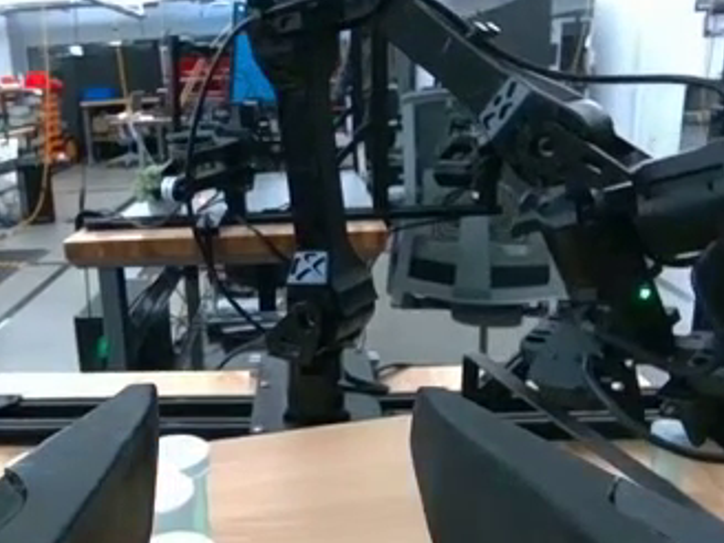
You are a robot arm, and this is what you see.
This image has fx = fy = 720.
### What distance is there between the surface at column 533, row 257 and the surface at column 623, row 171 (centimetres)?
164.2 cm

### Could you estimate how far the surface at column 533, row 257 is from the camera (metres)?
2.154 m

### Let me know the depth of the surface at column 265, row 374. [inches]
30.1 in

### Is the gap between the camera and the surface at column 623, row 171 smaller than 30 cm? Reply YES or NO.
NO

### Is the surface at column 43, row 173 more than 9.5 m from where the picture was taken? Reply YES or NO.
NO

